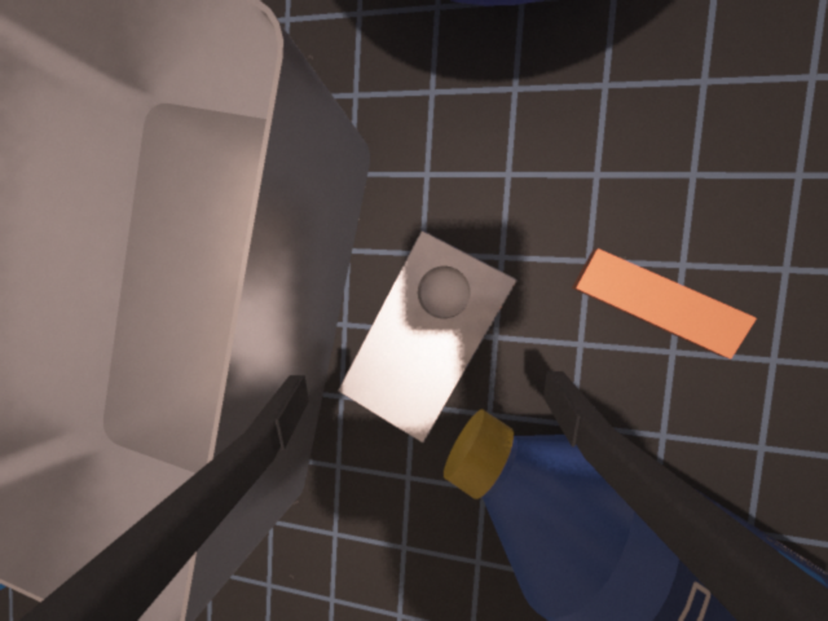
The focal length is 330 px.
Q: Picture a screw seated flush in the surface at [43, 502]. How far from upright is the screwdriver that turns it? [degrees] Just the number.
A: 90
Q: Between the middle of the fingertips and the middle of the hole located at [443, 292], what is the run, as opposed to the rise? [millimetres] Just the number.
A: 32
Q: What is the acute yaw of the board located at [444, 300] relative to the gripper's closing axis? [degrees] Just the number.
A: 60
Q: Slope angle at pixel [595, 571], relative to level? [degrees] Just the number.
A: 34
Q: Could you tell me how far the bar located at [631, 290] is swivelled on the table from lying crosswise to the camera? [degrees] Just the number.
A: 26
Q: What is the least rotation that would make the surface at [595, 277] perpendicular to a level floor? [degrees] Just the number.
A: 90
